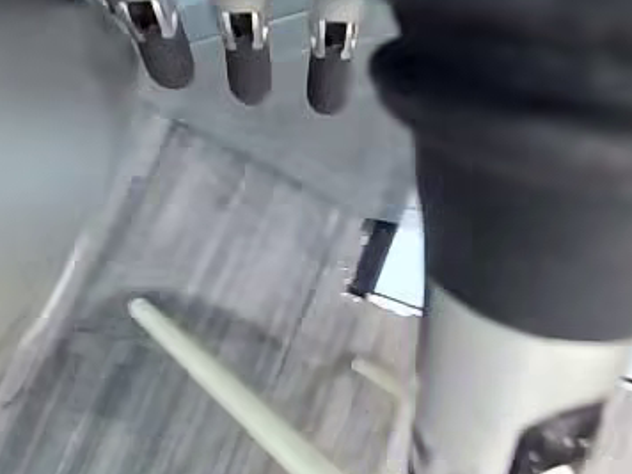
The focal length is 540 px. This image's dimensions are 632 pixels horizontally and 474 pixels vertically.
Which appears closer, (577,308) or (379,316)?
(577,308)

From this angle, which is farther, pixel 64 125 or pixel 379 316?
pixel 379 316

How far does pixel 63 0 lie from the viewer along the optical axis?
91 millimetres

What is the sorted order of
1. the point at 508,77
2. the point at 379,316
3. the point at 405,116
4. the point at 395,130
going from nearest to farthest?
the point at 508,77 → the point at 405,116 → the point at 395,130 → the point at 379,316

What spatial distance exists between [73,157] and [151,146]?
0.56m

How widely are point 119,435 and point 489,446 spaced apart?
658mm

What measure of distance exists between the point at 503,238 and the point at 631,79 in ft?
0.06

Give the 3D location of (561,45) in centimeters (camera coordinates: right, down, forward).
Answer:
(2.0, -1.6, 4.2)

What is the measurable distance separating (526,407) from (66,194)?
0.267 ft

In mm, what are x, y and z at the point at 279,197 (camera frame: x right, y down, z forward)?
(-50, -54, 724)

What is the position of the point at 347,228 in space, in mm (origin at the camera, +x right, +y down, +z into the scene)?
(46, -14, 800)

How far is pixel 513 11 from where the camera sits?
4.2 centimetres

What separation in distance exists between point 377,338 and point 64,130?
2.694 feet

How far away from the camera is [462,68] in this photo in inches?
1.97

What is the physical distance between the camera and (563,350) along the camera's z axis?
6.6 cm

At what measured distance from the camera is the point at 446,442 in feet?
0.29

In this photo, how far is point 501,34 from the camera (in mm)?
45

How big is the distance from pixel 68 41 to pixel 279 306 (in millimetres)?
677

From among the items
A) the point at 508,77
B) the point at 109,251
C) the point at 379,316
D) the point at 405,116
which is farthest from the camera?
the point at 379,316

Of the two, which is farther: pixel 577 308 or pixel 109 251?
pixel 109 251

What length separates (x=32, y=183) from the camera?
0.245 ft

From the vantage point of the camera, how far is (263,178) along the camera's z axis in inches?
27.72

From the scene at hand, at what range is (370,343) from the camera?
2.837 ft
